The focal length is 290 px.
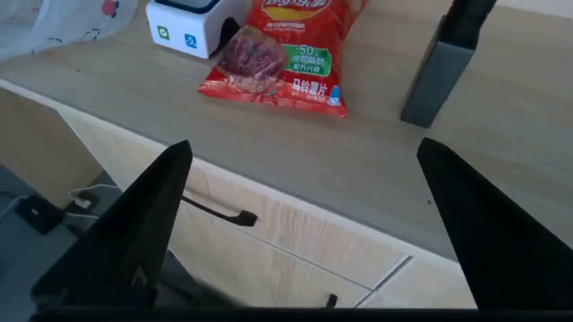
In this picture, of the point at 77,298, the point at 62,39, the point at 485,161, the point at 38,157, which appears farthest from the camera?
the point at 38,157

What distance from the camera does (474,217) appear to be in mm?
92

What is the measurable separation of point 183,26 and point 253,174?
228 millimetres

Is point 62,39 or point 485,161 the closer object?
point 485,161

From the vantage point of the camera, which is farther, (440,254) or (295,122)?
(295,122)

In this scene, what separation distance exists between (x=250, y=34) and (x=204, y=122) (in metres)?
0.119

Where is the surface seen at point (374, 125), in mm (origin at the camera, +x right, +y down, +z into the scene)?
(105, -41, 347)

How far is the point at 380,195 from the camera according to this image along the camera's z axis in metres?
0.298

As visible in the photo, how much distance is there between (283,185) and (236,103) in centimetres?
12.9

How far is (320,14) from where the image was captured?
350 millimetres

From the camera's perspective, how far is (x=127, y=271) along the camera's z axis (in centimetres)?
7.4

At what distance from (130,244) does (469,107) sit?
40.4cm

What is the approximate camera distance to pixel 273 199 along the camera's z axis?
30.6cm

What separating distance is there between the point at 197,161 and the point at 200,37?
0.572 ft

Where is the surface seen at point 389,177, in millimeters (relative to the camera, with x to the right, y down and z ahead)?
(108, 18, 308)

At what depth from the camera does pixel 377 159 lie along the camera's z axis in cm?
32.0

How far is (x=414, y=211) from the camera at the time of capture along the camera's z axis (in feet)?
0.945

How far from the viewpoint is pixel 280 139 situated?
33.4 cm

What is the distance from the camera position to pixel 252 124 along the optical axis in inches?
13.63

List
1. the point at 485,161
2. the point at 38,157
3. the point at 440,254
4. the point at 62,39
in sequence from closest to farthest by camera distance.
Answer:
the point at 440,254 → the point at 485,161 → the point at 62,39 → the point at 38,157

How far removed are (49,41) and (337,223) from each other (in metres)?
0.434

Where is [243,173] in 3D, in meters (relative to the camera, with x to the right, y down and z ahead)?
(-0.044, 0.013, 0.310)

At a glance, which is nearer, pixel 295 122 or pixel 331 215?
pixel 331 215
